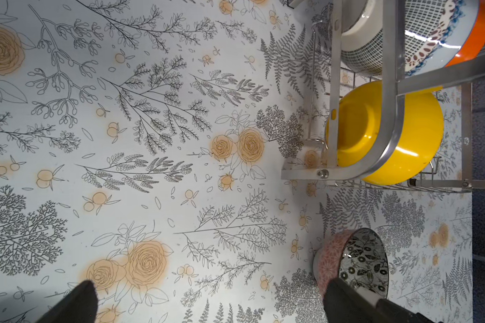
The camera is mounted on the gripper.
> Quick one: lateral offset from the jaws to the yellow bowl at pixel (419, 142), in inches? No need to be exact.
8 in to the right
> Report the distance the yellow bowl lies ahead of the fingertips along the gripper's heading. In inches, please. No need to be exact.
approximately 5 in
